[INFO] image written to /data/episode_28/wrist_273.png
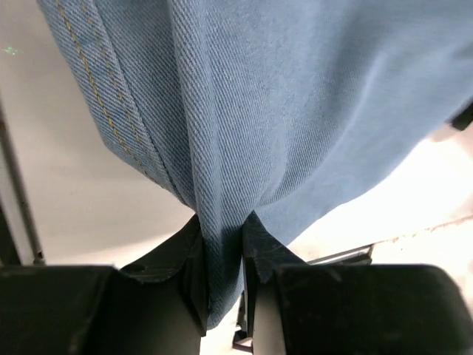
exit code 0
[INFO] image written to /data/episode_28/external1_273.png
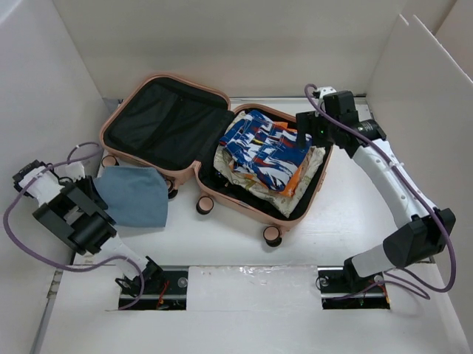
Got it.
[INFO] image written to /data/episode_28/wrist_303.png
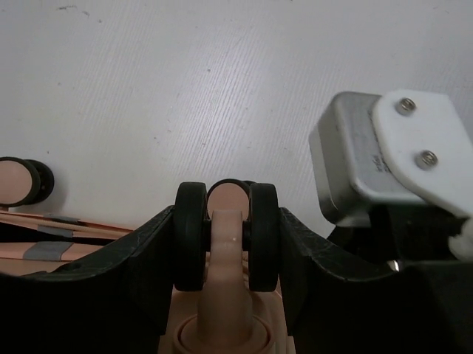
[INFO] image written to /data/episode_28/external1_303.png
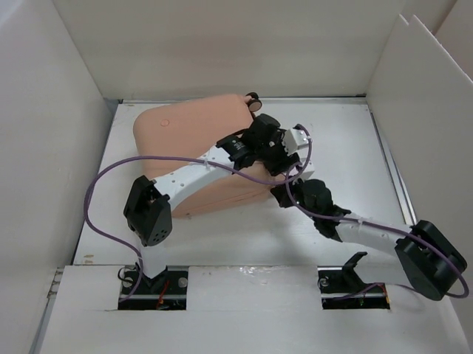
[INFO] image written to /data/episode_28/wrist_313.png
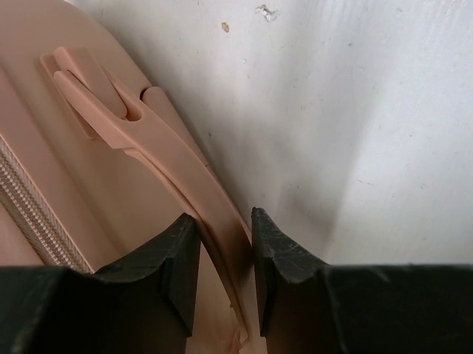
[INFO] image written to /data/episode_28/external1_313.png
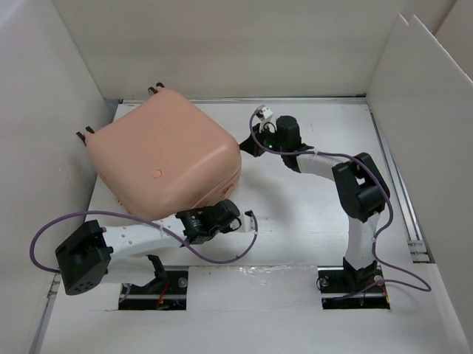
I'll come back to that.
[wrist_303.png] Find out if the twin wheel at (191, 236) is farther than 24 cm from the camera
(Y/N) N.
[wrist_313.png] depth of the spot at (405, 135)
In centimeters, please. 13.2 cm, roughly.
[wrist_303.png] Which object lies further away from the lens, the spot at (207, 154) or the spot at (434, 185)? The spot at (207, 154) is further away.
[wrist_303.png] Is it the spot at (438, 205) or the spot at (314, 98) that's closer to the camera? The spot at (438, 205) is the nearer one.
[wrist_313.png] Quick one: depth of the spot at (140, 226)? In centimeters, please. Close to 14.8 cm.
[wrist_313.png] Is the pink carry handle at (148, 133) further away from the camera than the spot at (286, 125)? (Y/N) N.
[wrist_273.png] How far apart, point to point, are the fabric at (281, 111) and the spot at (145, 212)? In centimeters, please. It comes to 14.5 cm.
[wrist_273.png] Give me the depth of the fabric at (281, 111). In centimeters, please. About 13.7 cm from the camera.
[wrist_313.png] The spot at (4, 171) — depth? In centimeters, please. Around 12.5 cm.
